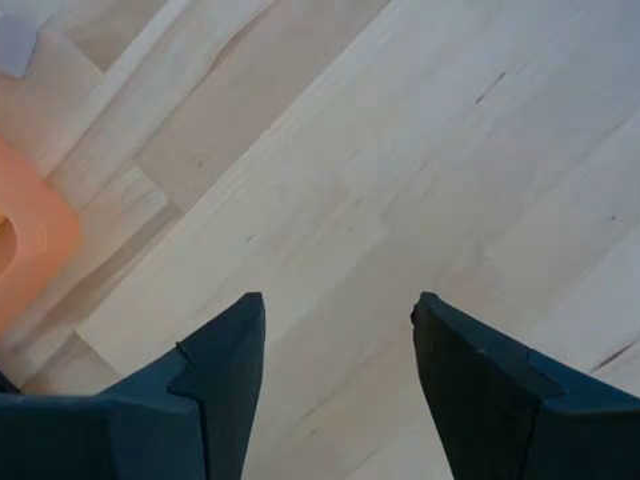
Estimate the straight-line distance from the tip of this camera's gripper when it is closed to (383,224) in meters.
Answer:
0.15

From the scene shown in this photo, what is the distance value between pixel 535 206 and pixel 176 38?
0.23 m

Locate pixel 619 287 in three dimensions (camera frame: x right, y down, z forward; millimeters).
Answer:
(174, 28, 259)

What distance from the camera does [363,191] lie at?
257mm

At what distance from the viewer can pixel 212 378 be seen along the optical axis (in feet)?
0.21

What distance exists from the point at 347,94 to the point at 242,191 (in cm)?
8.4

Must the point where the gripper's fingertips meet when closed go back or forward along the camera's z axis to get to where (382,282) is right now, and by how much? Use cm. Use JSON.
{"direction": "forward", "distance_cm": 15.2}

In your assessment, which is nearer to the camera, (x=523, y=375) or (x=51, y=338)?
(x=523, y=375)

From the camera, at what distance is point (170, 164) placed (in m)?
0.26

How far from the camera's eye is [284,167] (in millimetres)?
257

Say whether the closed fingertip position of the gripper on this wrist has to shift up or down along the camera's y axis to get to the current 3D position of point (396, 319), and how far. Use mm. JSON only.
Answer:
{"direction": "down", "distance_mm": 28}

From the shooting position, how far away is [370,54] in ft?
0.82

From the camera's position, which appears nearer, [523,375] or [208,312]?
[523,375]

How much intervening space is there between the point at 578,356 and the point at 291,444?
0.598 feet

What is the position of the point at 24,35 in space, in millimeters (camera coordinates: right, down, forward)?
(-175, -121, 245)

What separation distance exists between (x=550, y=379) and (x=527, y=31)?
0.24 meters

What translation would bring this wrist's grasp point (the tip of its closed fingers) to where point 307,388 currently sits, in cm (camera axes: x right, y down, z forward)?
(-1.2, 7.2, 15.8)

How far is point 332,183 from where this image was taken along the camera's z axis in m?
0.26

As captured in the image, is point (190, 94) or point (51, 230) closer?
point (51, 230)

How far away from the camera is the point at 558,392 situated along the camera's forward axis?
6.2 centimetres

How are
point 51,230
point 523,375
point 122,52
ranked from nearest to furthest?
point 523,375 → point 51,230 → point 122,52

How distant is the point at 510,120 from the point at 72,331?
296mm

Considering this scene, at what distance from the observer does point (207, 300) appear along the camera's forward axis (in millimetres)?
264

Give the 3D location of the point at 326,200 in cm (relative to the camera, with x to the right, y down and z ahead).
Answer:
(0.3, -2.3, 25.8)

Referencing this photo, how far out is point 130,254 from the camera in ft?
0.86

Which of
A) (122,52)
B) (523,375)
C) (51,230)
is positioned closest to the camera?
(523,375)

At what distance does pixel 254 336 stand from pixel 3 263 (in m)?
0.26
